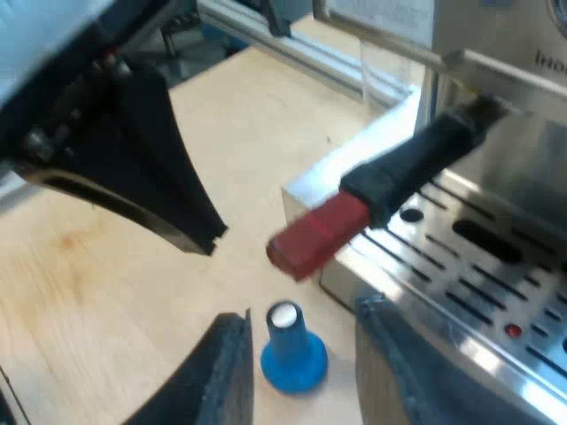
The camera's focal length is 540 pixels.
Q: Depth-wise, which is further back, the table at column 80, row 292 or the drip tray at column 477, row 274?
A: table
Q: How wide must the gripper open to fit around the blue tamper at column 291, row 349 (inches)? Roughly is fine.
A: 2
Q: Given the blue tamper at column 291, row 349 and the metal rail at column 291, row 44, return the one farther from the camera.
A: metal rail
